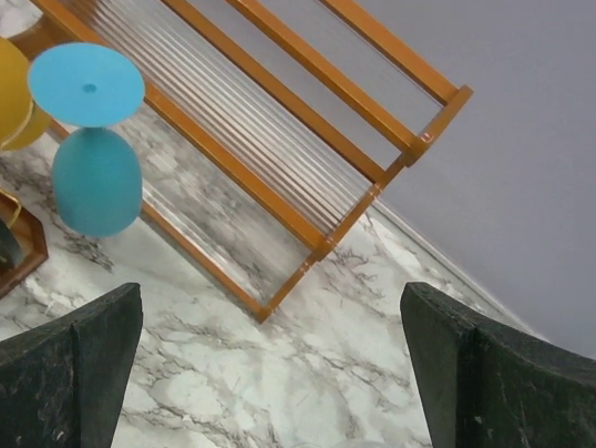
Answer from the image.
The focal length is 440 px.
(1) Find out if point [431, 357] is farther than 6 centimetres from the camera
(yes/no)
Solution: Yes.
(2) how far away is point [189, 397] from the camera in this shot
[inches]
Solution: I'd estimate 18.8 inches.
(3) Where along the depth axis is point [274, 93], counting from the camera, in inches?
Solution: It's about 20.2 inches away.
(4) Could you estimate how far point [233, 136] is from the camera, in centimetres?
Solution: 46.9 centimetres.
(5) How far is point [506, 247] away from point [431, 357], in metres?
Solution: It comes to 0.574 metres.
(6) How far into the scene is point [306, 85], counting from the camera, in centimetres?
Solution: Maybe 52.1 centimetres.
